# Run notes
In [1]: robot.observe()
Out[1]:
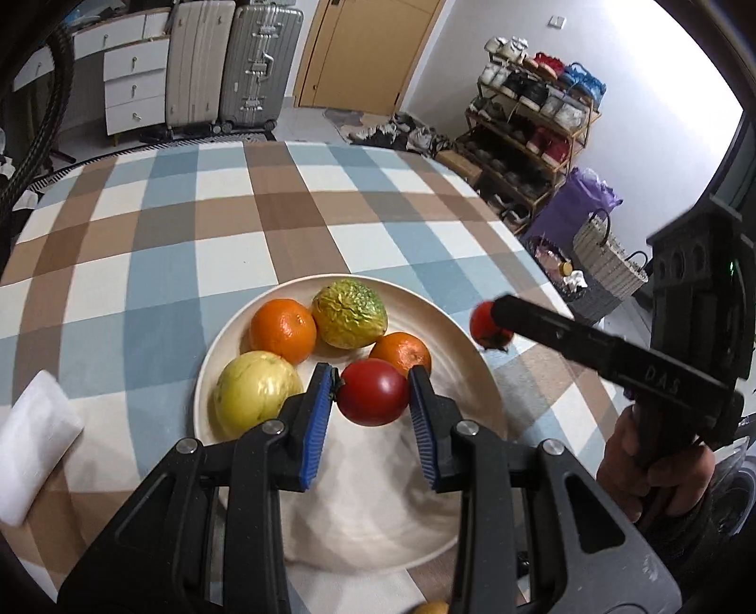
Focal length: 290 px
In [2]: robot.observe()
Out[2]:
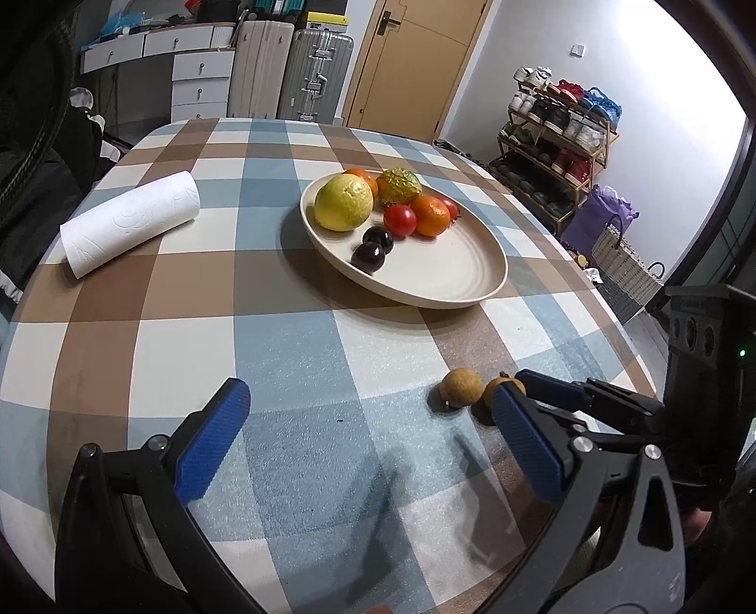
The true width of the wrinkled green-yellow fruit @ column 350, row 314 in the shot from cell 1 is 5.1 centimeters.
